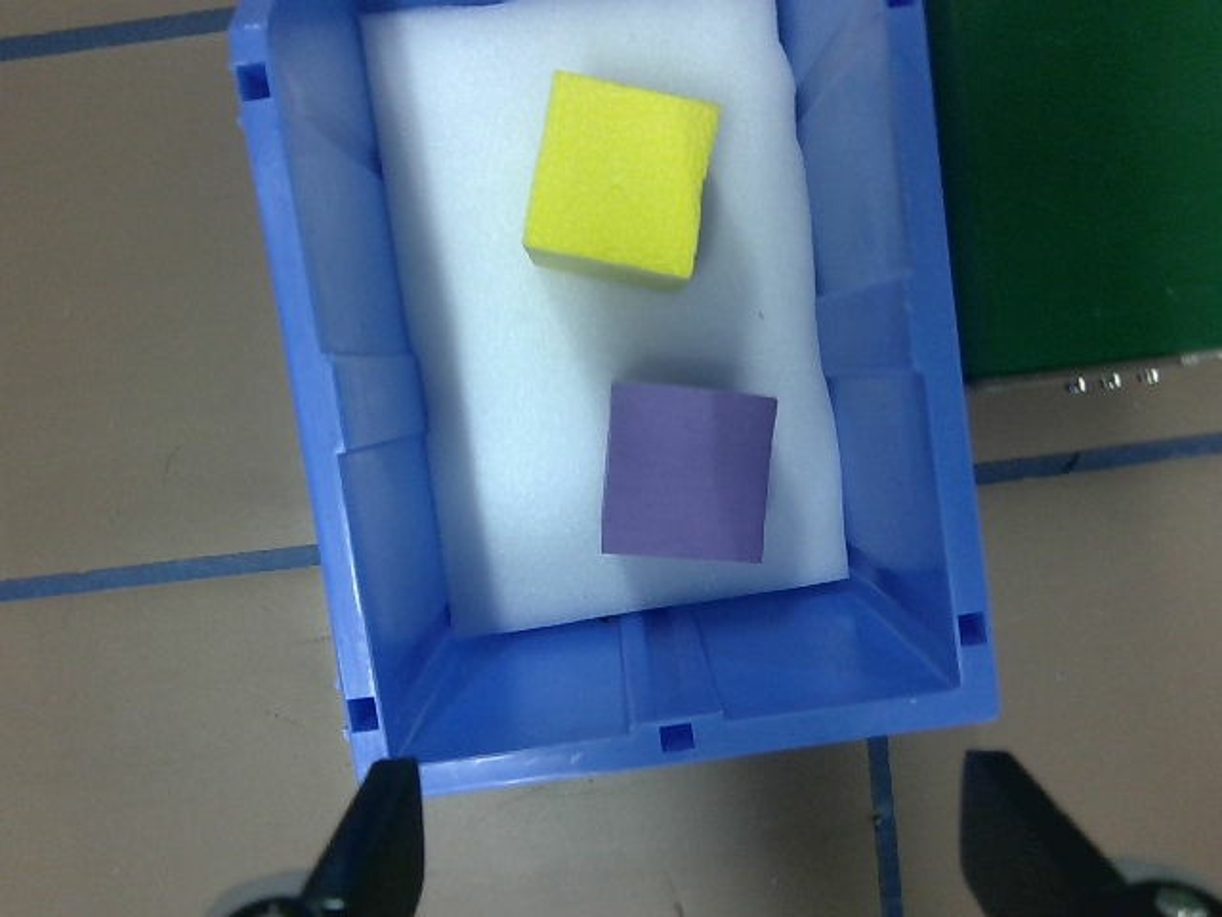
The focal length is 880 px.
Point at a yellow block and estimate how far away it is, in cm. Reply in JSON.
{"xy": [621, 172], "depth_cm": 30.6}
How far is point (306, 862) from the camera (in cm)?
43.1
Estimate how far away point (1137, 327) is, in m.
0.33
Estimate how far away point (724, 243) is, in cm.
36.8
